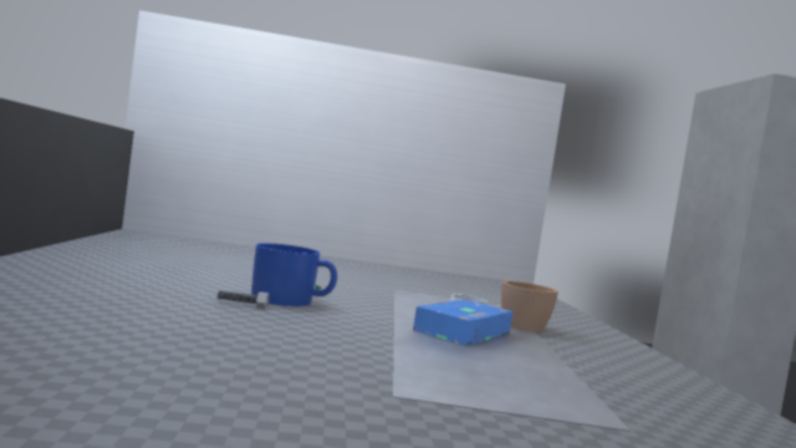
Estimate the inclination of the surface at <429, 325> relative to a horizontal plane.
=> 90 degrees.
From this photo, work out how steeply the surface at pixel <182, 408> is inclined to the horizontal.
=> 0 degrees.
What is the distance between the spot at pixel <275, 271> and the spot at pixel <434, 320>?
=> 218 millimeters.
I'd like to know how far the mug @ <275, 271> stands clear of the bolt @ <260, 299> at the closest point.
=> 19 millimeters.
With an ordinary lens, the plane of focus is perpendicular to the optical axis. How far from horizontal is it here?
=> 87 degrees.
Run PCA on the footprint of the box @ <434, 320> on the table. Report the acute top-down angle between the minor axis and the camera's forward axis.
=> 56 degrees.
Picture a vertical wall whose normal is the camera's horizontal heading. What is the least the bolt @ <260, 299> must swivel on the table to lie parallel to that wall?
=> 2 degrees.
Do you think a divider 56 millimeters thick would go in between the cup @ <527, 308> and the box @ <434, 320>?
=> No.
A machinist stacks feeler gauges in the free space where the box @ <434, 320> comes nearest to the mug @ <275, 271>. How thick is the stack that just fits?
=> 126 millimeters.
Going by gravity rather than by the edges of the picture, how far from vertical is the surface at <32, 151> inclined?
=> 0 degrees.
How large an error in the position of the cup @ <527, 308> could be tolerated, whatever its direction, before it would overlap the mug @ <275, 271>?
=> 241 millimeters.
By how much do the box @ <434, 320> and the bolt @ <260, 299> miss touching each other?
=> 186 millimeters.
